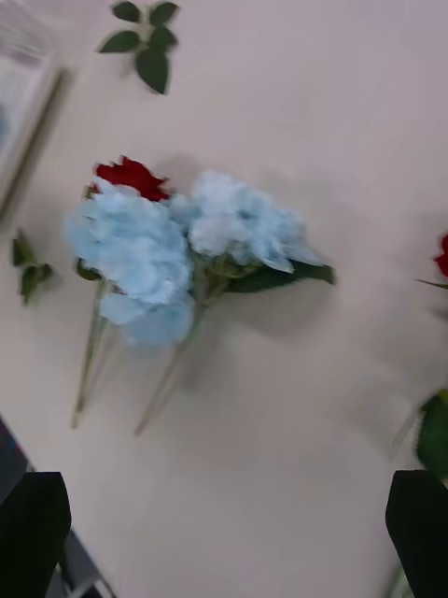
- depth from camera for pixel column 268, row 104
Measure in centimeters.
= 37.6
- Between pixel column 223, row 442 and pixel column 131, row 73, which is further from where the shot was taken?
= pixel column 131, row 73
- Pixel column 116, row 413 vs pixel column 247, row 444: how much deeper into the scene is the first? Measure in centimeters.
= 9.4
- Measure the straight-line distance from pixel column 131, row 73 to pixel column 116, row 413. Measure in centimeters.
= 45.2
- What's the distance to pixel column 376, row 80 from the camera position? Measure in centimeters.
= 31.9
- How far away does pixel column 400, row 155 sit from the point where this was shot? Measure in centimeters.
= 30.0
